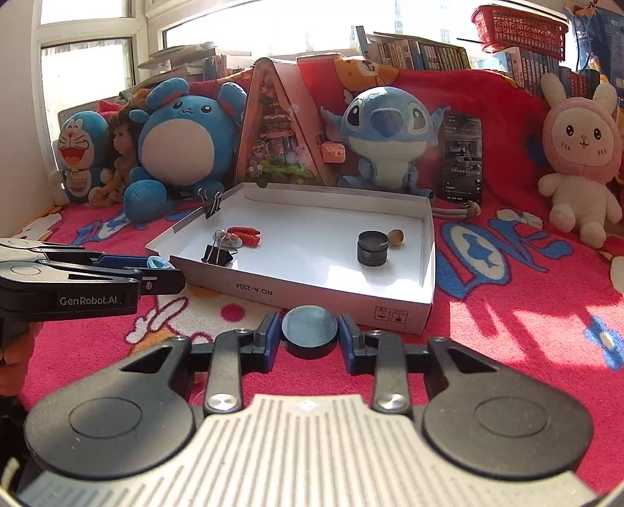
### Of the Doraemon plush seen at (79, 155) and the red patterned blanket seen at (507, 312), which sits deeper in the scene? Format: JSON
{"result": "Doraemon plush"}

### I need to know: is the dark phone seen at (461, 160) over 0.2 metres from the camera? Format: JSON
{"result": true}

### distance camera the brown-haired doll seen at (123, 155)
Answer in metres. Round it. Format: JSON
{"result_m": 0.53}

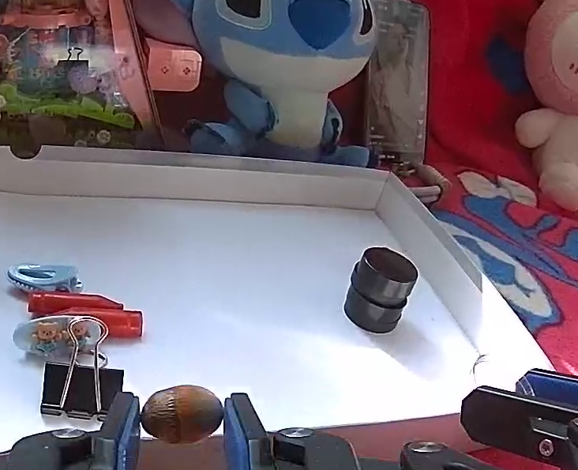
### Of the white cardboard tray seen at (426, 224) and the point at (56, 422), which sits deeper in the scene? Format: JSON
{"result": "white cardboard tray seen at (426, 224)"}

### I need to know: is the blue alien seen at (284, 27) over 0.2 metres from the camera? Format: JSON
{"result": true}

### distance camera the pink triangular toy box seen at (51, 27)
Answer in metres. Round it. Format: JSON
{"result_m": 0.35}

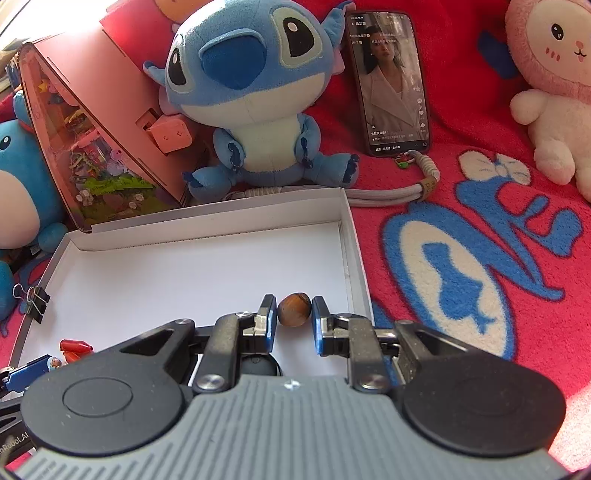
### Of the brown oval nut seen at (295, 309) and the black cap seen at (259, 365), which sits deeper in the scene? Format: JSON
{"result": "brown oval nut"}

### I need to know: is the point at (470, 135) over 0.5 metres from the camera? Format: JSON
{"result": false}

### distance camera the point at (228, 348)
Answer in metres. Round it. Format: JSON
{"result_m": 0.07}

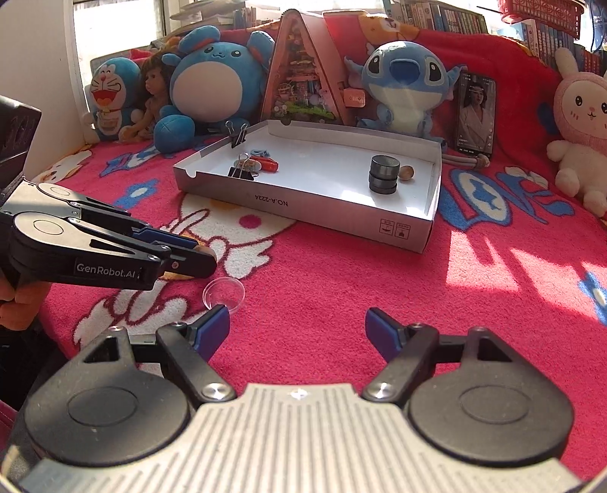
### Of the point at (321, 302) and the point at (281, 367), which sits deeper in the scene? Format: JSON
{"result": "point at (321, 302)"}

### I need to know: is the point at (262, 24) over 0.8 metres from the camera? Format: JSON
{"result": false}

### distance camera the point at (492, 320)
Answer in metres. Round it. Format: JSON
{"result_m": 0.17}

